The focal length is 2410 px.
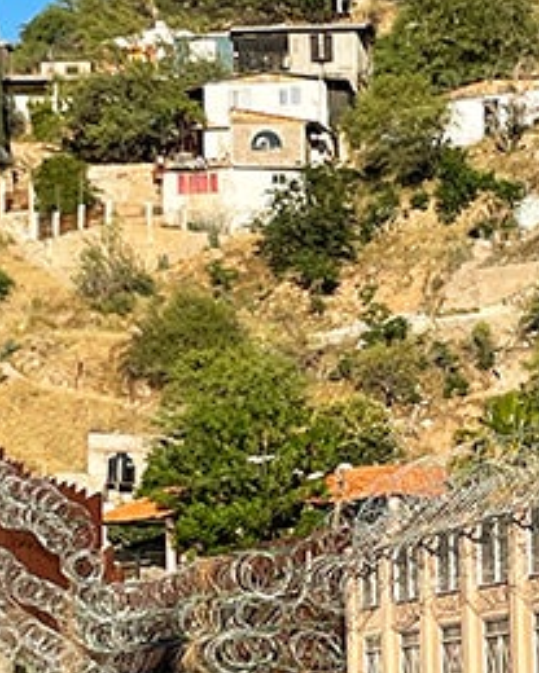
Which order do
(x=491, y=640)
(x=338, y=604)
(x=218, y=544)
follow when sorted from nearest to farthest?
(x=491, y=640), (x=338, y=604), (x=218, y=544)

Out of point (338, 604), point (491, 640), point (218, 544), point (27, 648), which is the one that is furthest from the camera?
point (218, 544)

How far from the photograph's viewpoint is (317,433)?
70775 mm

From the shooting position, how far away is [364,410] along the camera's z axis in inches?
2988

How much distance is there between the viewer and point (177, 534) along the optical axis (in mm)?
67984

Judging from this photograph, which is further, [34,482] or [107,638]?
[34,482]

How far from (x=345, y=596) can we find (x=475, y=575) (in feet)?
21.0

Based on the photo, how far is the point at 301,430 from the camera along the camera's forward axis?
235ft

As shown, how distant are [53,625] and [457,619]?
19.3 m

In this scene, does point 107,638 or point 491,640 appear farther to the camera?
point 107,638

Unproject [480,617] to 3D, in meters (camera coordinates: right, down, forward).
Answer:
(3.19, 4.24, 36.43)

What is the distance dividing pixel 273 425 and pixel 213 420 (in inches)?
73.3

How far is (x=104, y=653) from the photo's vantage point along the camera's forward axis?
46560 mm

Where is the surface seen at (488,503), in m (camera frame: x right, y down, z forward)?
(3.25, 2.48, 35.82)

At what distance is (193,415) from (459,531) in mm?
34438

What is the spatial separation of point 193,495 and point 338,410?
840 cm

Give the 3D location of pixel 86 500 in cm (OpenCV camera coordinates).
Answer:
(-420, 379, 5589)

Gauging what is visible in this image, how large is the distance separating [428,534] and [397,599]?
7.96ft

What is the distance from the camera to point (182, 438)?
7255cm

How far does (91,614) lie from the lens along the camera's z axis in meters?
46.4

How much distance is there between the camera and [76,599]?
4904 centimetres

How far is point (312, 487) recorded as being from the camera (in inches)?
2667

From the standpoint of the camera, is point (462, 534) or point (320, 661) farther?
point (320, 661)
